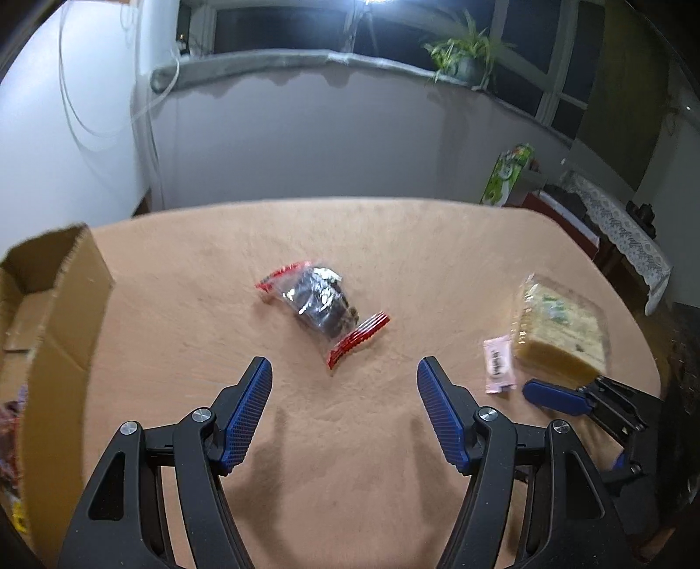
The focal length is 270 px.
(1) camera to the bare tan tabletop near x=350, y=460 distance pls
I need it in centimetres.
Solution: I'd estimate 12.5 centimetres.
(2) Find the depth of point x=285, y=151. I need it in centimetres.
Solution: Looks like 60.5 centimetres.
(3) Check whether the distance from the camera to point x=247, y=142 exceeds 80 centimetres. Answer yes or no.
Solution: no
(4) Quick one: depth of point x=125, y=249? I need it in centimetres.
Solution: Somewhere near 20.6 centimetres.
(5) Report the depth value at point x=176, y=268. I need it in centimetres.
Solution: Its depth is about 19.9 centimetres.
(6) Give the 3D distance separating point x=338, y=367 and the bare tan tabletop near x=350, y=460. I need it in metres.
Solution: 0.059 metres or so.
